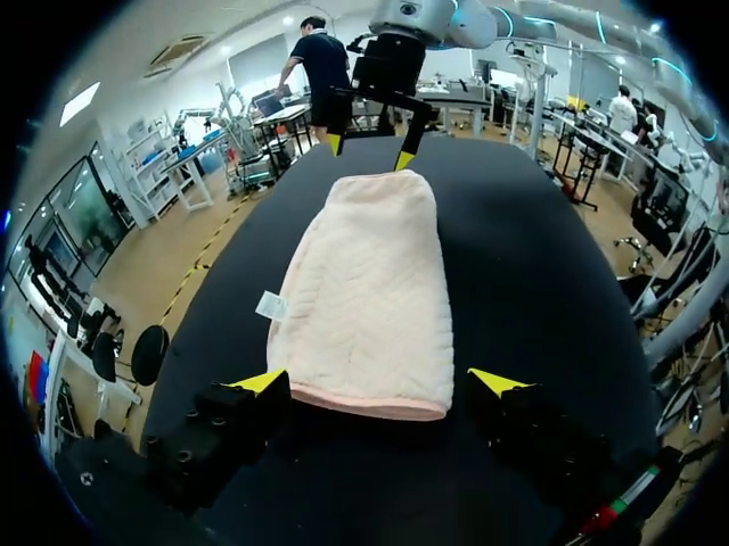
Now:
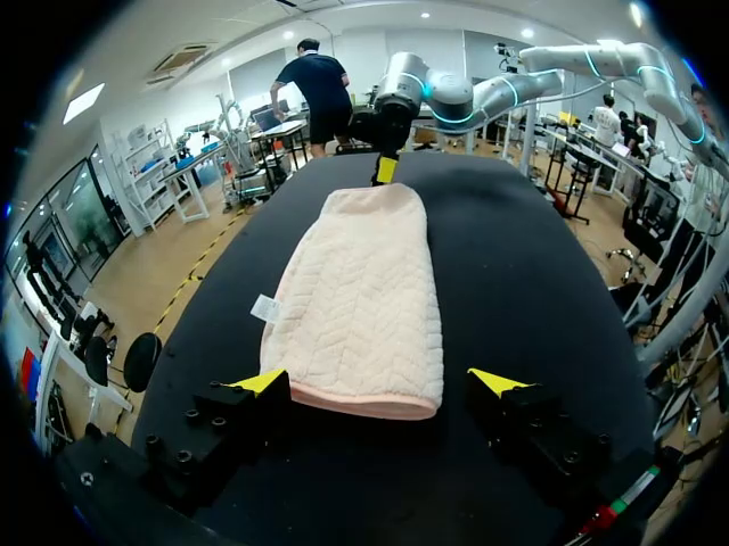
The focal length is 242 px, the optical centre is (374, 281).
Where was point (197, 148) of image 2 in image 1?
[199, 136]
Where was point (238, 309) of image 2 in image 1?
[243, 306]
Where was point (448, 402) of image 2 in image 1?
[456, 404]
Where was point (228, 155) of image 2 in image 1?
[230, 142]
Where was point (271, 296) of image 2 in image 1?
[276, 292]
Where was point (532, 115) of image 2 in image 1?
[540, 99]
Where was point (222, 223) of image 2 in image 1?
[227, 210]
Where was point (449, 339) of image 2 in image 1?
[459, 338]
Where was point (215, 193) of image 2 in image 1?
[219, 181]
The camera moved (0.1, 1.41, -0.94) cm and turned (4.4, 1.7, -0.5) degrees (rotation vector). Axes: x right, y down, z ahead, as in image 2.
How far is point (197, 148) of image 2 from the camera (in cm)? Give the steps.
Same point in image 1: (199, 136)
Lens distortion: too large to triangulate
Depth by eye ≈ 228.8 cm
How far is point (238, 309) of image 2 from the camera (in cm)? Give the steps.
Same point in image 1: (243, 306)
Lens distortion: too large to triangulate
Depth by eye ≈ 28.6 cm
